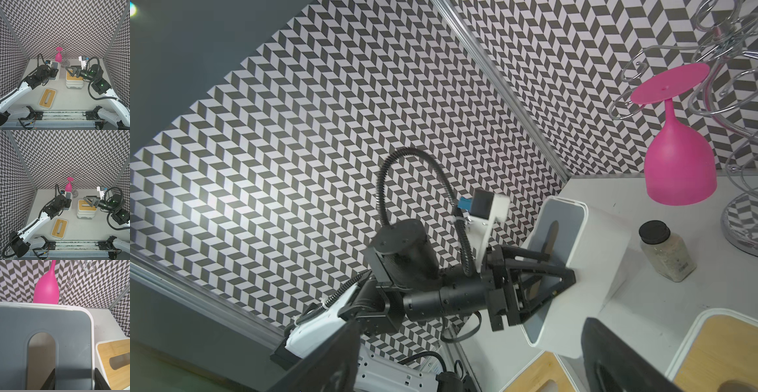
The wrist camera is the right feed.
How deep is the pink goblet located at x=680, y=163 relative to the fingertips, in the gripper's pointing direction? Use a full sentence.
The fingertips would come level with the pink goblet located at x=680, y=163 after a forward move of 23.7 cm.
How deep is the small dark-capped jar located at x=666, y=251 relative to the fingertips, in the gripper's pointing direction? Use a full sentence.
The fingertips would come level with the small dark-capped jar located at x=666, y=251 after a forward move of 23.7 cm.
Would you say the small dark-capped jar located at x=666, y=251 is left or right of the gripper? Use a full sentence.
From the hand's current position, the small dark-capped jar located at x=666, y=251 is to the right.
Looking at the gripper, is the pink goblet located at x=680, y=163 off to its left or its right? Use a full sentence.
To bring the tool in line with the pink goblet located at x=680, y=163, nudge it right.
